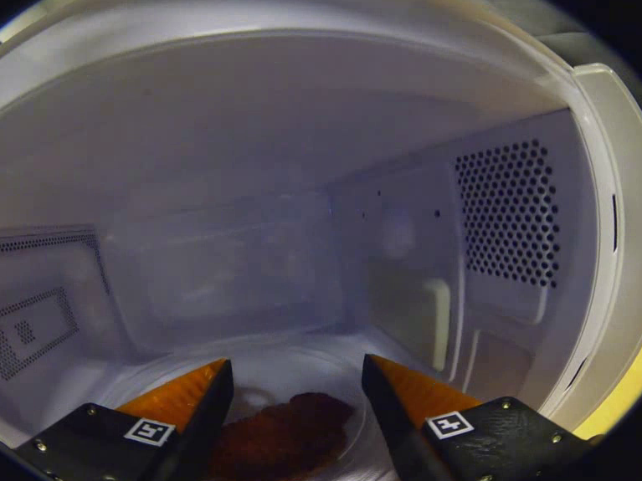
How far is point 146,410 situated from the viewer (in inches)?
2.79

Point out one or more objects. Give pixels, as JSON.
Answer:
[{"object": "microwave", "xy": [627, 217]}, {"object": "pale rectangular cover plate", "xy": [435, 322]}, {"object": "food", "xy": [279, 439]}]

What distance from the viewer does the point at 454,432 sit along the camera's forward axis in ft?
0.196

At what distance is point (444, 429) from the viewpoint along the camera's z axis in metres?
0.063

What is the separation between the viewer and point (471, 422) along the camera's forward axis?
6.3 centimetres
